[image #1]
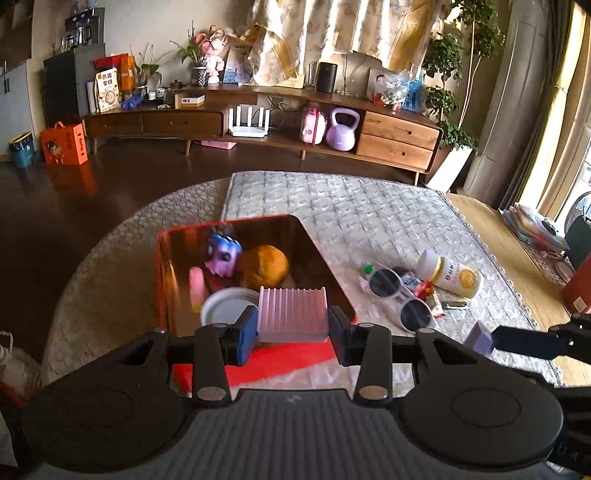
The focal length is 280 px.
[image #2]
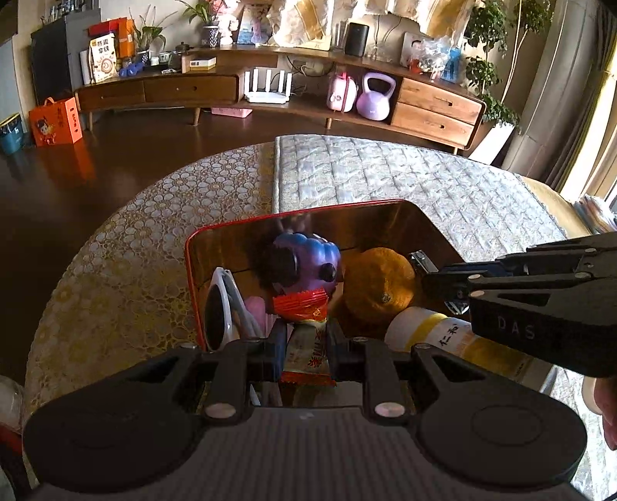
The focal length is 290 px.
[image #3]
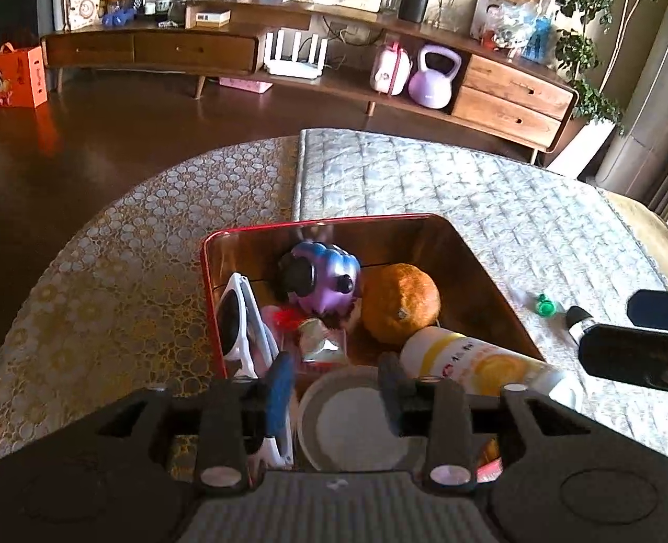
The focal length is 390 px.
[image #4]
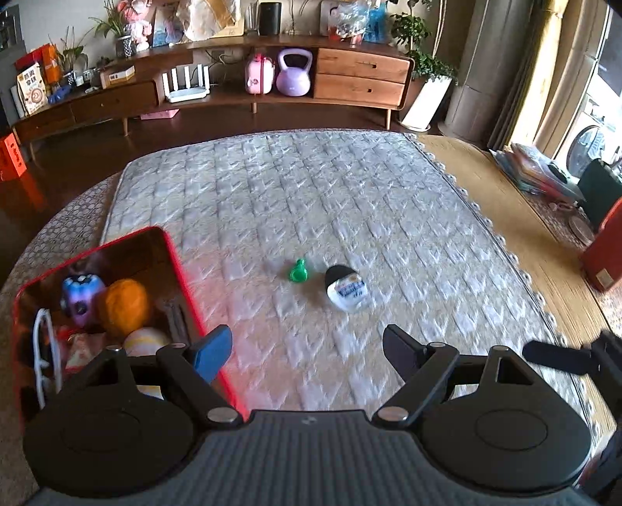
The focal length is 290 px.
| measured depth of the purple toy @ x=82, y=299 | 7.5 inches |
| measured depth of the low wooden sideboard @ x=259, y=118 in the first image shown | 66.3 inches |
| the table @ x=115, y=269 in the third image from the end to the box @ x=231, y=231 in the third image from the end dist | 5.2 inches |
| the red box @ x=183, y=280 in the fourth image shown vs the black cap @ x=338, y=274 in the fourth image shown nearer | the red box |
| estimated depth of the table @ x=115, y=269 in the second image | 8.8 inches |
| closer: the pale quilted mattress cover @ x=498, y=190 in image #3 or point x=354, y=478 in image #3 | point x=354, y=478 in image #3 |
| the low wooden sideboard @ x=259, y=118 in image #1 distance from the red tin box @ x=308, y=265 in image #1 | 63.4 inches |
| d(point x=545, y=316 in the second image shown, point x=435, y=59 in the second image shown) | 65.9 inches |
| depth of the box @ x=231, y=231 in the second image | 7.4 inches |
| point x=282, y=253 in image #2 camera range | 7.3 inches |
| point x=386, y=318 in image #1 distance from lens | 13.0 inches |
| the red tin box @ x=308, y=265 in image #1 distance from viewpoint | 13.7 inches |
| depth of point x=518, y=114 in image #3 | 57.0 inches |
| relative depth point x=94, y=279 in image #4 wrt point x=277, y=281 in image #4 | -3.0 inches |
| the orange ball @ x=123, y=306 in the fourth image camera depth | 7.5 inches |
